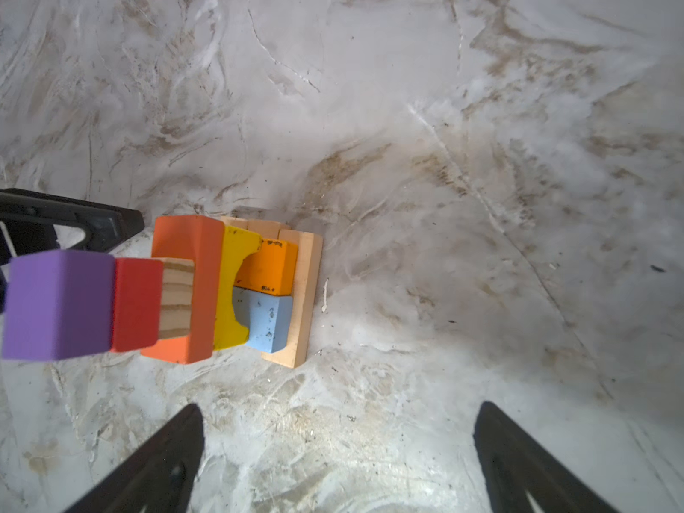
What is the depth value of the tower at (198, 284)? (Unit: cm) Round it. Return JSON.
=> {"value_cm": 12}
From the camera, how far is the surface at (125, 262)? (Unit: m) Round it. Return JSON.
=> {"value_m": 0.10}
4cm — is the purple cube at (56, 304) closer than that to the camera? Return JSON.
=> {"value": false}
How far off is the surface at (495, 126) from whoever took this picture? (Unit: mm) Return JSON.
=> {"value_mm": 153}
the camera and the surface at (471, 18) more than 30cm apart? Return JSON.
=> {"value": false}
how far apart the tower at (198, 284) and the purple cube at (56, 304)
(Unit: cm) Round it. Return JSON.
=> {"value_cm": 5}
